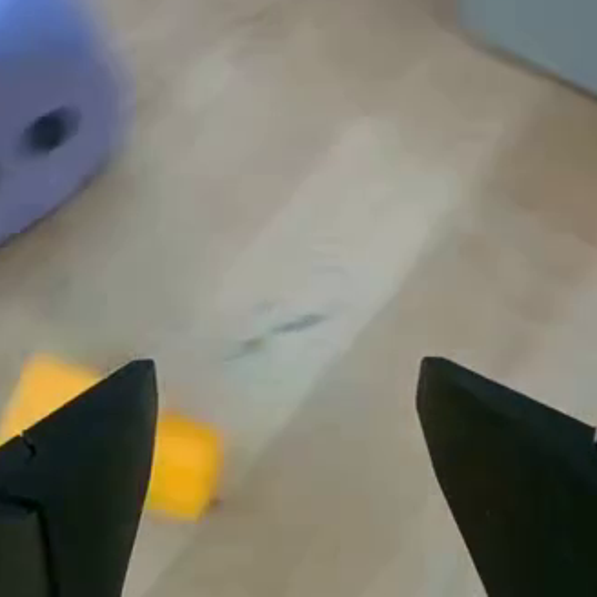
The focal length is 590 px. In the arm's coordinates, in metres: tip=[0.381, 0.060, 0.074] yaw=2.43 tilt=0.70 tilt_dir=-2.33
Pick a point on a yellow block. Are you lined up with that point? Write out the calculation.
Yellow block: at (184, 466)
Going straight down, the gripper lands at: (251, 423)
Offset right in the picture ≈ -0.021 m
Offset up in the picture ≈ -0.014 m
Picture right, in the arm's axes = (cos(yaw), sin(yaw)) = (cos(2.43), sin(2.43)) = (-0.757, 0.653)
Picture up, in the arm's axes = (-sin(yaw), cos(yaw)) = (-0.653, -0.757)
Move = offset right × picture right + offset up × picture up = -0.021 × (-0.757, 0.653) + (-0.014) × (-0.653, -0.757) = (0.025, -0.003) m
New position = tip + move = (0.381, 0.060) + (0.025, -0.003) = (0.406, 0.057) m
Distance to move = √(0.025² + (-0.003)²) = 0.025 m
Lined up (within 0.02 m)? 0.025 ≥ 0.02, so no
